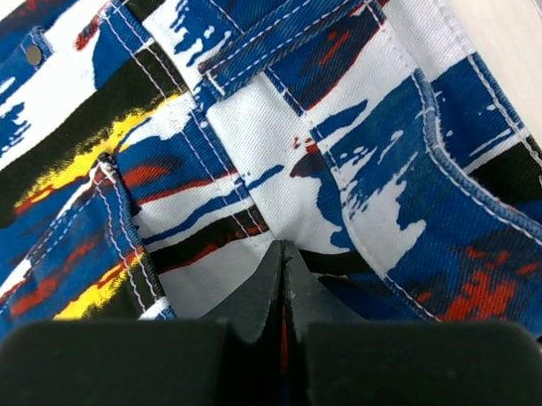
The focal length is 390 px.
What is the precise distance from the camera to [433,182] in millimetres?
130

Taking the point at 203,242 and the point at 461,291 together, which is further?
the point at 203,242

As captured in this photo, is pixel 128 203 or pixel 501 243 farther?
pixel 128 203

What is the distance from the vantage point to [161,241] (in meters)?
0.162

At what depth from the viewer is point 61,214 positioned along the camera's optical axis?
17.8 cm

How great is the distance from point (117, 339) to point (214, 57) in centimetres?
13.3

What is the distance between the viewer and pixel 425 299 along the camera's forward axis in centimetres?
13.3

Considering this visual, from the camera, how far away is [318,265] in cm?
14.5

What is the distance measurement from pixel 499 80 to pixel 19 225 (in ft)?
0.694

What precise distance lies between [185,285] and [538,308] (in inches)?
5.04

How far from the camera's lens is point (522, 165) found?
0.126 metres

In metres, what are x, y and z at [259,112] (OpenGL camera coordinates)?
(-0.004, 0.034, -0.145)

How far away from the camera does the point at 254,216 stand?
0.493ft

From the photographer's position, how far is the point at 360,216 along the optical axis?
0.140 meters

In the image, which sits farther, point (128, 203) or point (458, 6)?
point (128, 203)

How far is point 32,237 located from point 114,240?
0.165 ft

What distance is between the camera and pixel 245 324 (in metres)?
0.076

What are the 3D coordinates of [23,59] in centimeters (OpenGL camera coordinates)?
(-11.2, 6.5, -17.9)

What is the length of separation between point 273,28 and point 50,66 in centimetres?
10.4

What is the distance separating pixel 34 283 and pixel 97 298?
4.1 cm

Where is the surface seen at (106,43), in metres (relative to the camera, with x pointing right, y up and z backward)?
(-0.068, 0.067, -0.162)
